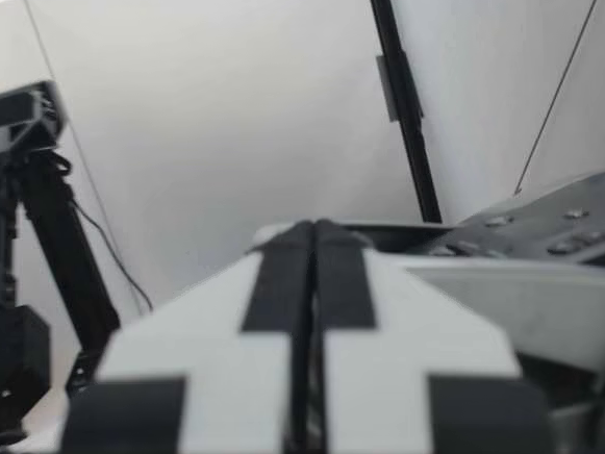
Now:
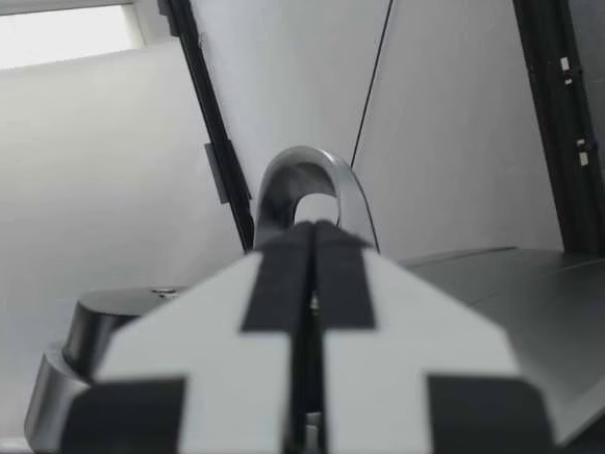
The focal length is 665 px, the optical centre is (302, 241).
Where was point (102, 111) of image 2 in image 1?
[268, 23]
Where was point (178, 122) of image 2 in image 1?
[347, 33]
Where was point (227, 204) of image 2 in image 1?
[397, 123]
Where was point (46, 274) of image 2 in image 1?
[208, 193]
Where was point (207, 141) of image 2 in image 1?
[379, 52]
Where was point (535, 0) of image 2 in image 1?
out of view
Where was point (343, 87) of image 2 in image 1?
out of view
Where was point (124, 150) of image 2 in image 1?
[290, 64]
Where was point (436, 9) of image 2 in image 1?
out of view
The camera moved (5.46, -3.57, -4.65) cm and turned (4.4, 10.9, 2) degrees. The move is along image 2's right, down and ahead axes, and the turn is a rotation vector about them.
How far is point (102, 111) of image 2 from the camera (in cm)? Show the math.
Same point in image 1: (268, 23)
Lens distortion: small
Corrected for the turn = (268, 23) rotated by (-4.4, -10.9, -2) degrees = (134, 76)
Shift in y = 76 − 111 = -35 px
Pixels from centre = 76 − 241 = -165 px
Depth = (focal length × move down − pixels from centre × move ahead) / shift = (665 × (-3.57) − (-165) × (-4.65)) / (-35) = (-2374.05 − 767.25) / (-35) = -3141.3 / (-35) = 89.8 cm
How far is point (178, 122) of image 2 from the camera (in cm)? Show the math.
Same point in image 1: (347, 33)
Lens distortion: small
Corrected for the turn = (347, 33) rotated by (-4.4, -10.9, -2) degrees = (214, 88)
Shift in x = 214 − 178 = 36 px
Pixels from centre = 214 − 302 = -88 px
Depth = (focal length × move right − pixels from centre × move ahead) / shift = (665 × 5.46 − (-88) × (-4.65)) / 36 = (3630.9 − 409.2) / 36 = 3221.7 / 36 = 89.5 cm
